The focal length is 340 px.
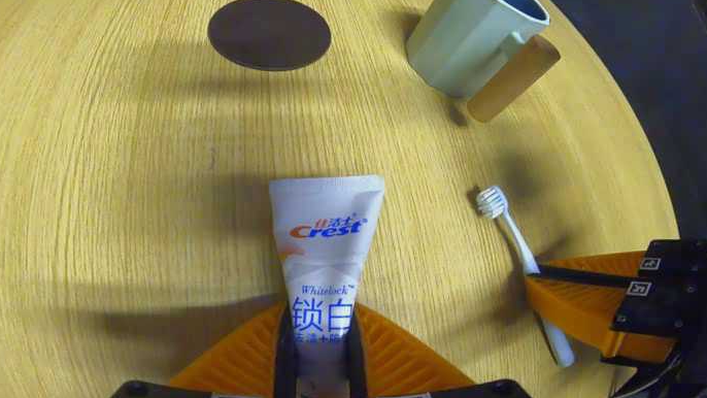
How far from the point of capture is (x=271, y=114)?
0.562 feet

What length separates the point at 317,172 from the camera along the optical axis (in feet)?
0.556

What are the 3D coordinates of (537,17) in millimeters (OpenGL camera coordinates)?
(128, 131, -163)

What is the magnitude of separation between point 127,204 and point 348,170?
0.116 metres

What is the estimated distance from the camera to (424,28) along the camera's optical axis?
7.66 inches

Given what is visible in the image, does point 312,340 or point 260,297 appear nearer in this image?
point 312,340

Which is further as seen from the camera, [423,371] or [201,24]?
[201,24]

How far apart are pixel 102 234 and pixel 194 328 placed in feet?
0.219

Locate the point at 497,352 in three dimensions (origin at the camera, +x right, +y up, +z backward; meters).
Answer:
(0.091, -0.109, -0.171)

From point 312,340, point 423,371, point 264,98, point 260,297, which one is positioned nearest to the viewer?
point 423,371

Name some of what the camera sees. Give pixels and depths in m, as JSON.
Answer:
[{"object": "light wood-grain desktop", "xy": [51, 131], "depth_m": 0.123}]

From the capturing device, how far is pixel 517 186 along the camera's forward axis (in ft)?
0.704

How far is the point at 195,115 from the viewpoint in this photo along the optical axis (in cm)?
15.7

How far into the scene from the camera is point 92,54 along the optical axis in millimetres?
143

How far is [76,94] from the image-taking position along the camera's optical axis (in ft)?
0.439

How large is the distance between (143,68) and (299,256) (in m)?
0.156

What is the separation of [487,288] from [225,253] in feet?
0.488

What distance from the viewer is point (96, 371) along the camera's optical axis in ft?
0.330
